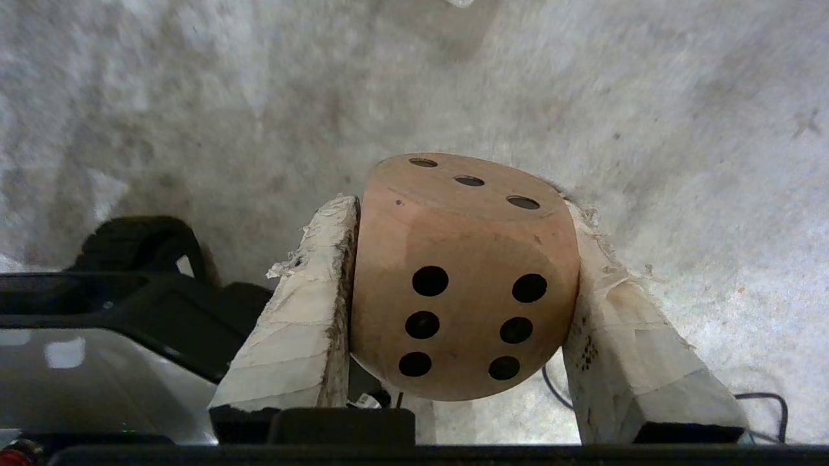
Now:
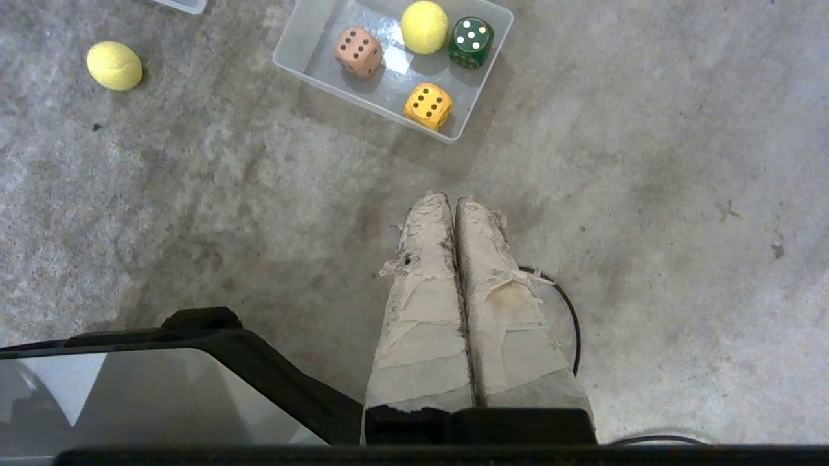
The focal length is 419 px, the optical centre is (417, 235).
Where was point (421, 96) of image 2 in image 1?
out of view
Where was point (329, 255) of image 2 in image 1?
[291, 150]
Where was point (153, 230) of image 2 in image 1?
[50, 106]
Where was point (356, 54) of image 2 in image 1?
out of view
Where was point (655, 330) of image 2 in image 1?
[672, 257]
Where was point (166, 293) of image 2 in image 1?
[90, 188]
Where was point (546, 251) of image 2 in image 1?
[566, 161]
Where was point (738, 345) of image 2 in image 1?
[757, 277]
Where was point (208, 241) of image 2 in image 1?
[130, 125]
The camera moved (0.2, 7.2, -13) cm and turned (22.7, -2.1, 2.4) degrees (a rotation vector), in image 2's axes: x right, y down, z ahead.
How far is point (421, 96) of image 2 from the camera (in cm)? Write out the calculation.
In image 1: out of view, so can't triangulate
Estimated depth ≈ 54.6 cm
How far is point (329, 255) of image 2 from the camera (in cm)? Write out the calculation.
In image 1: (291, 150)
Lens distortion: small
Without the rotation = (291, 150) rotated by (-22.7, 2.1, -2.4) degrees = (308, 323)
Shift in y = 323 − 255 = 68 px
Pixels from centre = 323 − 235 = 88 px
Depth = (focal length × move down − pixels from centre × move ahead) ÷ shift = (419 × 7.2 − 88 × (-13)) ÷ 68 = (3016.8 − (-1144)) ÷ 68 = 4160.8 ÷ 68 = 61.2 cm
